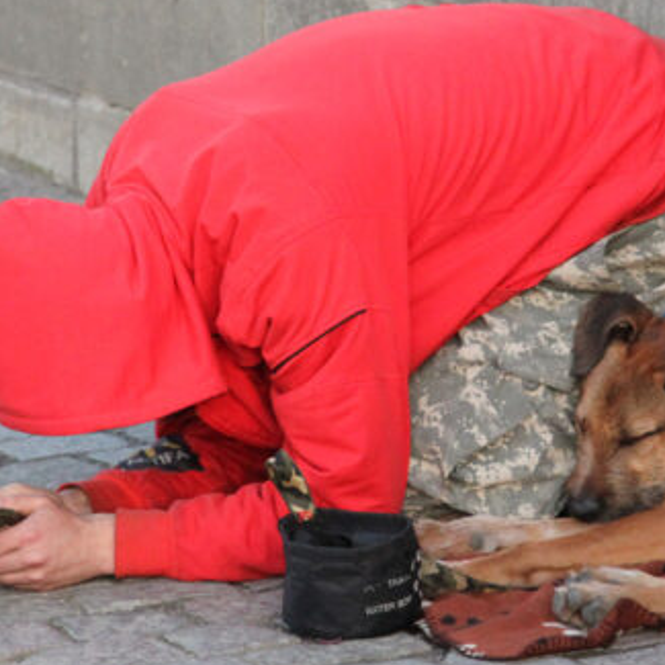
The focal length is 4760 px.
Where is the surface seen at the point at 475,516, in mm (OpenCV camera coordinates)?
(345, 444, 11465)

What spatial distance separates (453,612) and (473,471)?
99 centimetres

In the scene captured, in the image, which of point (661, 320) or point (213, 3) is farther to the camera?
point (213, 3)

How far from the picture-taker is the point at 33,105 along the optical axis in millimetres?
18011

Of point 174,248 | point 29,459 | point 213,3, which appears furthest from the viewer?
point 213,3

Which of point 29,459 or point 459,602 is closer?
point 459,602

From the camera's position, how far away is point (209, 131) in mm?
10116

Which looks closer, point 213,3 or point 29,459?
point 29,459

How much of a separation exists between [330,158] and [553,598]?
1.15m

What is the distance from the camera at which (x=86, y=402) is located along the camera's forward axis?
9708mm

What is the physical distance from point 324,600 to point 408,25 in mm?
1594

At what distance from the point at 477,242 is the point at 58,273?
1.51 meters

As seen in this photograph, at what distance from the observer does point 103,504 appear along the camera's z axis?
441 inches

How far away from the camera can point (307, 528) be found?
10.0 metres

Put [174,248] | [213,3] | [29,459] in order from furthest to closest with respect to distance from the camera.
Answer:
1. [213,3]
2. [29,459]
3. [174,248]

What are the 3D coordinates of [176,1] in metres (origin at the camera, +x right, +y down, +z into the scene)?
(-0.55, -1.16, 16.72)

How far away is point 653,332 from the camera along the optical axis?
442 inches

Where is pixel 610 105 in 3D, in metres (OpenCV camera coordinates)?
(0.64, -0.53, 11.01)

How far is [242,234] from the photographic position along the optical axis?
9.74m

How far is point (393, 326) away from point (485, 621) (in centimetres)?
73

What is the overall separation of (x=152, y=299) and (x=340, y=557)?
0.66 metres

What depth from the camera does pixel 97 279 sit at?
9.66 metres

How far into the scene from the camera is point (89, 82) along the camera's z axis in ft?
57.7
